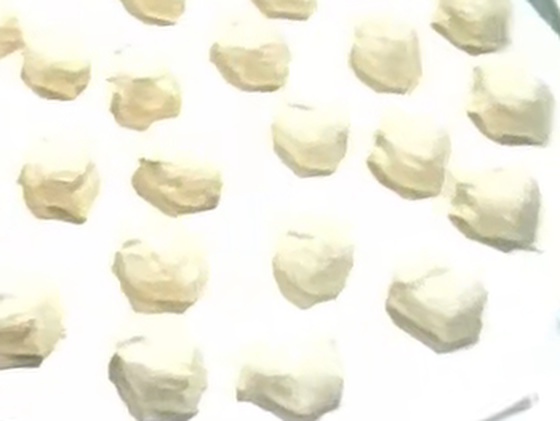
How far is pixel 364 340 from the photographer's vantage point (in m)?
0.581

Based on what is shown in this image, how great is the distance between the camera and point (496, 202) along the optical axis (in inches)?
23.20

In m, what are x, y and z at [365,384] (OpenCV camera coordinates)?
(0.041, 0.084, 0.570)

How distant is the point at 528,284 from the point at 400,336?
7.4 cm

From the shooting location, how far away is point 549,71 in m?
0.652

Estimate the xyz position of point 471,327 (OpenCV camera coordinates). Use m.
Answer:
(0.092, 0.056, 0.567)

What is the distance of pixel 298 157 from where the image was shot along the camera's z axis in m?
0.617

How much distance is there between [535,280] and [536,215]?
35 mm

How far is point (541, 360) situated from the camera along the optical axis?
581 millimetres

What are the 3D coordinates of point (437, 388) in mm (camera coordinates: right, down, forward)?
(76, 86, 572)

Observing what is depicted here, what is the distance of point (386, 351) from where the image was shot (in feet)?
1.897

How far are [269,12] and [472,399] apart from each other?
0.254 meters

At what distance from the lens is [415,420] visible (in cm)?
56.4

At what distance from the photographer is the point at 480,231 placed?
60.2 centimetres

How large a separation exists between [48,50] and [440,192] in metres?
0.226

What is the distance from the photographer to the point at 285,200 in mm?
641

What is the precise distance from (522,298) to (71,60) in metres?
0.272
